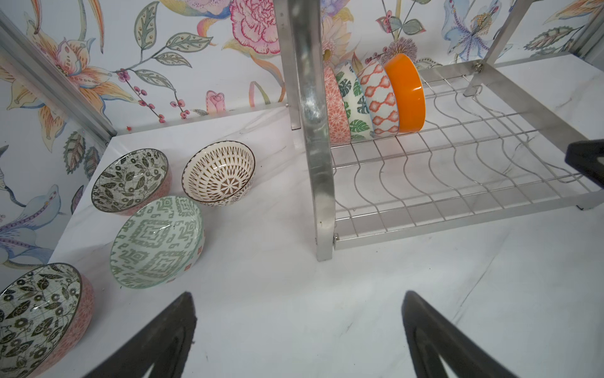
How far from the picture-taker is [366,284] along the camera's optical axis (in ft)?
0.90

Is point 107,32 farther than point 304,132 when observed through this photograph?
Yes

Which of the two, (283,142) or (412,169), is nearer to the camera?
(412,169)

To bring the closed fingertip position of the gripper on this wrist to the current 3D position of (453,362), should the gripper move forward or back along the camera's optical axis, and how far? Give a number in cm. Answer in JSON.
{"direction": "back", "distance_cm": 3.0}

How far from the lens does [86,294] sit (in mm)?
250

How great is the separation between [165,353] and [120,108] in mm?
600

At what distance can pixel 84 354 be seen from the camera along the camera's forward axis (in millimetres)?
260

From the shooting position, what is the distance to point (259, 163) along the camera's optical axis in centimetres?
40.6

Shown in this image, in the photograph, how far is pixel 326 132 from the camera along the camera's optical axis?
16.5cm

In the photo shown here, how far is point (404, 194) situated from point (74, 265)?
52.4 centimetres

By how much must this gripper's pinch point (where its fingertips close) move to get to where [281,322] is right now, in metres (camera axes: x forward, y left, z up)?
(0.167, 0.022, -0.109)

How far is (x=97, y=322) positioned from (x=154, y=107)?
0.42 metres

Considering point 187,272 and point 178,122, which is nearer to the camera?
point 187,272

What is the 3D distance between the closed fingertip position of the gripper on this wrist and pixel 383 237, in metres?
0.18

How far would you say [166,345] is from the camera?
0.08 meters

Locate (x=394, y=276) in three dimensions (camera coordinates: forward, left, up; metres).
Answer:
(0.277, -0.124, -0.114)

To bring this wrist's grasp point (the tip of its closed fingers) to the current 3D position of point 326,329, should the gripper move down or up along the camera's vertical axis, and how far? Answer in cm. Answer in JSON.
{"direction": "down", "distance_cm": 11.2}

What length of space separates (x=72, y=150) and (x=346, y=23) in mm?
638

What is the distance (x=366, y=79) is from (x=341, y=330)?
12.29 inches

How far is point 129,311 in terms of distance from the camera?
0.927 ft

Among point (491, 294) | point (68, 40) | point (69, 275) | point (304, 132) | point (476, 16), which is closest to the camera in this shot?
point (304, 132)

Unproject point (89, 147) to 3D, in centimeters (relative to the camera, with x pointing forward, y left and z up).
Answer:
(49.4, 49.0, 7.9)

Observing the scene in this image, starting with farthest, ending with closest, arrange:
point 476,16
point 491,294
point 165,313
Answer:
1. point 476,16
2. point 491,294
3. point 165,313

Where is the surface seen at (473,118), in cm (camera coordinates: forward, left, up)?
(41.6, -34.2, 11.9)

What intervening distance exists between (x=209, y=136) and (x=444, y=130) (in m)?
0.48

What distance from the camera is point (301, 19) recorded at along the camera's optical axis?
127mm

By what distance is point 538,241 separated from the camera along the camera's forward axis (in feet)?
0.93
